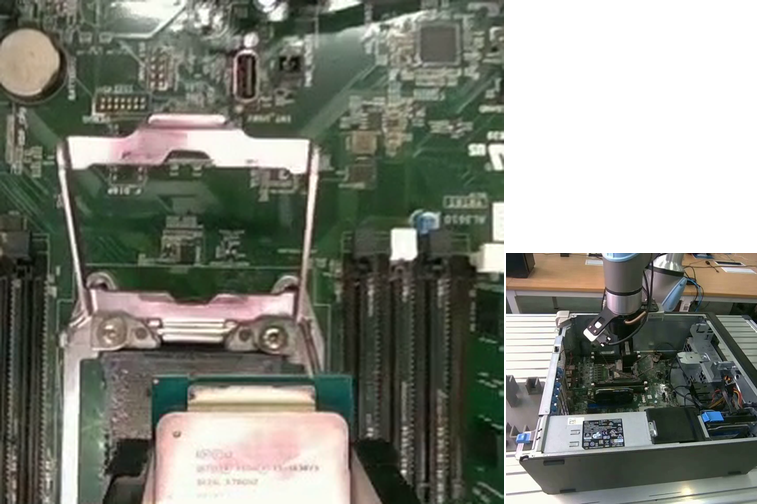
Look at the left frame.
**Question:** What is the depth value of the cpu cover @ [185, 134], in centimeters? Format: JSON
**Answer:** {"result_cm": 20.5}

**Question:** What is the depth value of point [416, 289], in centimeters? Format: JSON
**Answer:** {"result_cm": 20.5}

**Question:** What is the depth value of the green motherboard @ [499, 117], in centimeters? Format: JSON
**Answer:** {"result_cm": 21.0}

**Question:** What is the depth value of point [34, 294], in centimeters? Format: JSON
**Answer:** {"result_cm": 20.5}

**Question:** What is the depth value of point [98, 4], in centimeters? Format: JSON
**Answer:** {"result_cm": 20.5}

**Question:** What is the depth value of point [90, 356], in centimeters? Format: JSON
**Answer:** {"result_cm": 20.5}

